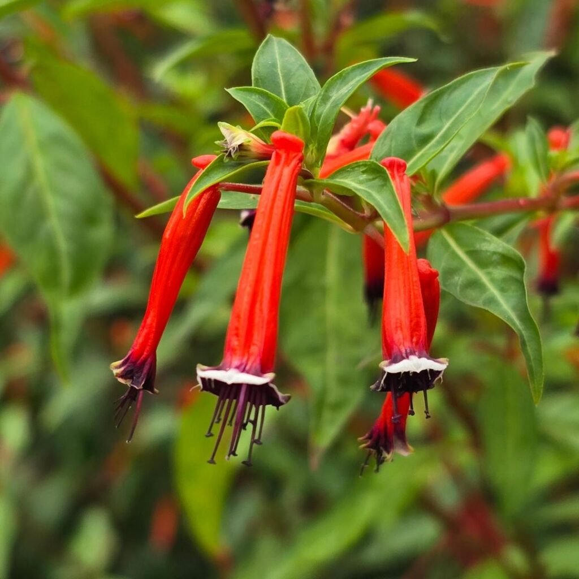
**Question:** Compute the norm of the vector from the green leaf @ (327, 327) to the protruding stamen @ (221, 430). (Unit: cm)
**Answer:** around 6 centimetres

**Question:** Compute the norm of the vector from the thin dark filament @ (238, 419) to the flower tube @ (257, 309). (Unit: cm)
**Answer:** around 1 centimetre

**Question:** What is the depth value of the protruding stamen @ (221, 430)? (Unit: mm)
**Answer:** around 109 millimetres

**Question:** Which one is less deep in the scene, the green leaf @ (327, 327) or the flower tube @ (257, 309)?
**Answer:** the flower tube

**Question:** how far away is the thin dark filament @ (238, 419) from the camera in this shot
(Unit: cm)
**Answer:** around 11 centimetres

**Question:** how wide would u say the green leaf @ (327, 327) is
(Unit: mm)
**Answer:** around 12 millimetres

